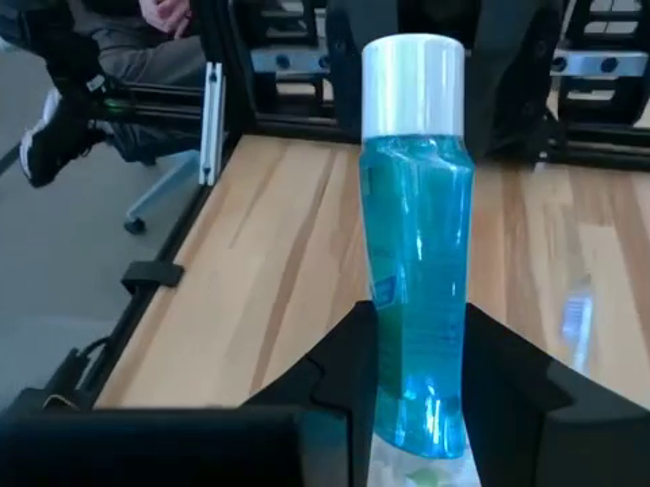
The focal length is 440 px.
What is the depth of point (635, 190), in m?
0.552
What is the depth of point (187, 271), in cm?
47.2
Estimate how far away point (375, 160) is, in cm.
9.3
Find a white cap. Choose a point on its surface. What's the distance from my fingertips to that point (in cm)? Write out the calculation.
Where the fingertips would meet: at (416, 319), depth ≈ 10.9 cm
White cap: at (410, 61), depth ≈ 9.1 cm
Ahead = object depth - fingertip depth = 9.1 - 10.9 = -1.8 cm
Right of the fingertips ≈ -0.3 cm
Down from the fingertips ≈ -5.6 cm
Distance = sqrt(ahead^2 + right^2 + down^2) = sqrt((-1.8)^2 + (-0.3)^2 + (-5.6)^2) = 5.9 cm
